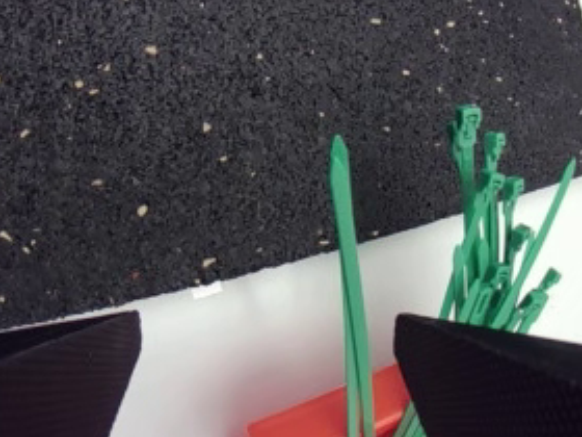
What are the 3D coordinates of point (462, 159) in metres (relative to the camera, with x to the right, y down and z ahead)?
(0.063, -0.021, 0.165)

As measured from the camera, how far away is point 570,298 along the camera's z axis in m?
0.32

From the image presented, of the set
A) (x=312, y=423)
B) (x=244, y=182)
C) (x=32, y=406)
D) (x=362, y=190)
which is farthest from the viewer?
(x=362, y=190)

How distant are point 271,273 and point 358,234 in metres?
0.05

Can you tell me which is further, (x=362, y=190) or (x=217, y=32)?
(x=362, y=190)

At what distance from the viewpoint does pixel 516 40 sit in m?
0.27

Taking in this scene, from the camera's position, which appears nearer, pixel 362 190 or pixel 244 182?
pixel 244 182

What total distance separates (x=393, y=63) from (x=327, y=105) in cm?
4.6

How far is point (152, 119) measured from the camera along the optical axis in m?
0.20

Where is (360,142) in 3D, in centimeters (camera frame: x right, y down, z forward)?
(3.5, -3.8, 23.3)

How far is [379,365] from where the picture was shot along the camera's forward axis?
0.853ft

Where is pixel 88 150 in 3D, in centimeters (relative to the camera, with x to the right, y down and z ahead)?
(-8.8, -2.9, 19.1)

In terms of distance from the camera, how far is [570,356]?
0.06 m

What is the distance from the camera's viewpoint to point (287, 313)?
23.9 centimetres

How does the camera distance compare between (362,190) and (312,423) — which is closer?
(312,423)

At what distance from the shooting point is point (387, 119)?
0.24m

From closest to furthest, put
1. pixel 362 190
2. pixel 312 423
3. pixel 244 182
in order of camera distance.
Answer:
pixel 312 423 < pixel 244 182 < pixel 362 190

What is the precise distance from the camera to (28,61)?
178 mm

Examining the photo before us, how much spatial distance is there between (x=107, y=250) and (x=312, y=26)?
14.5 centimetres

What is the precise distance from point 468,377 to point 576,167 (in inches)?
10.81

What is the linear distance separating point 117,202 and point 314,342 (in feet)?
0.41

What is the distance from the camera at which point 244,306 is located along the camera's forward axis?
0.23 metres

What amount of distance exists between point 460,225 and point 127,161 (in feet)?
0.62
